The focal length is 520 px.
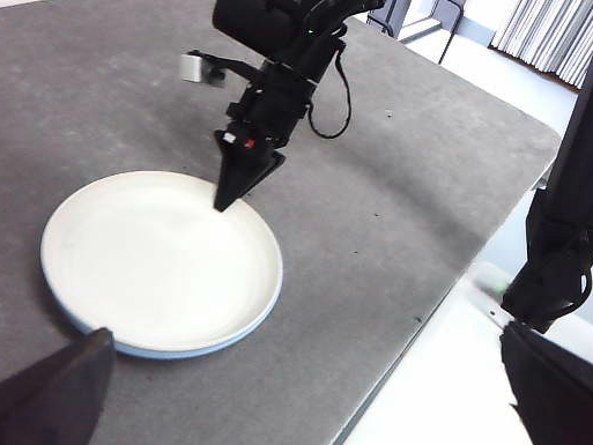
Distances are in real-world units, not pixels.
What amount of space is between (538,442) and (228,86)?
764 mm

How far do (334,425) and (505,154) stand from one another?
1.943ft

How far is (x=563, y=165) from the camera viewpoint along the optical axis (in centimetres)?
50.5

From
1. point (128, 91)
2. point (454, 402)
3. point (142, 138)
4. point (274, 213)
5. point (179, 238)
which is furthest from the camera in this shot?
point (128, 91)

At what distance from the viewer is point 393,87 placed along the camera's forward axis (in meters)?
0.940

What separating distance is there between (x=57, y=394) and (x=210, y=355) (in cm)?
38.3

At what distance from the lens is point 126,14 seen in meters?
0.894

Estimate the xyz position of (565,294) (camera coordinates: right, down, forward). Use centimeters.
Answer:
(27.8, 7.4, 53.8)

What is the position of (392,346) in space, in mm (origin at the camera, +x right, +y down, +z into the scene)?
(97, 125, 528)

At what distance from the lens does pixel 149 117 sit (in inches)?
27.79

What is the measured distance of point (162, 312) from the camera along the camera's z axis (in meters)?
0.484

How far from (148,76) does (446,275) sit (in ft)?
1.662

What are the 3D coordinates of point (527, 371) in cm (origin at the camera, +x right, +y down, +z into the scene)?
(4.7, 3.0, 10.7)

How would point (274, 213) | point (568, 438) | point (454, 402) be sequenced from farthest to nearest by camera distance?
point (274, 213), point (454, 402), point (568, 438)

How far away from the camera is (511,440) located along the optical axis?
486 millimetres

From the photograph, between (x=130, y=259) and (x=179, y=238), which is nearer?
(x=130, y=259)

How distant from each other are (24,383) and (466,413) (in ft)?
1.557

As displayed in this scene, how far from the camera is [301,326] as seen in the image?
20.39 inches

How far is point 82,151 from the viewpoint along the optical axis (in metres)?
0.626

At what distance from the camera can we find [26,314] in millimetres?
459

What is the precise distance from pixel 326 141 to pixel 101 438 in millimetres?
496

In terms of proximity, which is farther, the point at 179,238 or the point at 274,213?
the point at 274,213

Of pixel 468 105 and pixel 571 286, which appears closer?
pixel 571 286
